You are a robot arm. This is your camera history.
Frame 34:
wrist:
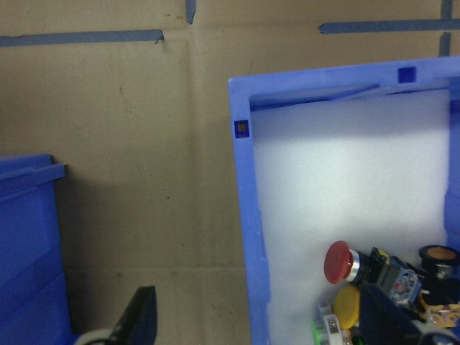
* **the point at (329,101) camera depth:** 31 cm
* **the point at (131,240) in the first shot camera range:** 34 cm
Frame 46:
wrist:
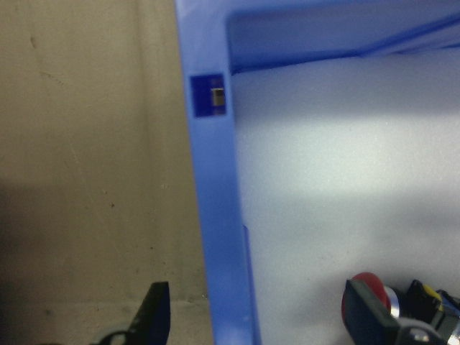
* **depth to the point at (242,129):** 21 cm
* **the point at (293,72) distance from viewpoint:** 20 cm
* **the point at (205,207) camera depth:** 9 cm
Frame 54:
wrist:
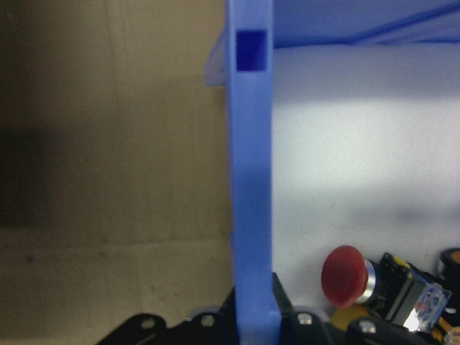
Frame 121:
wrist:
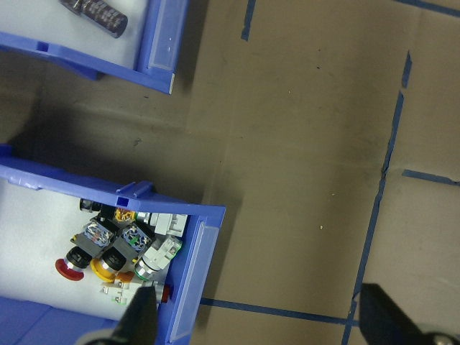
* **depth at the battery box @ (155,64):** 38 cm
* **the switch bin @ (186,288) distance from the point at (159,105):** 24 cm
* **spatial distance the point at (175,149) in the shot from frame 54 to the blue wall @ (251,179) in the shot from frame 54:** 19 cm
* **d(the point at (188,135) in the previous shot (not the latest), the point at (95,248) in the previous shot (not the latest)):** 13 cm
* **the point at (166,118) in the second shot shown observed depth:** 21 cm
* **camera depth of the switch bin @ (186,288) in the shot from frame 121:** 40 cm
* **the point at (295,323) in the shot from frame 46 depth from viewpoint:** 23 cm
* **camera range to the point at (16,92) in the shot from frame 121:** 43 cm
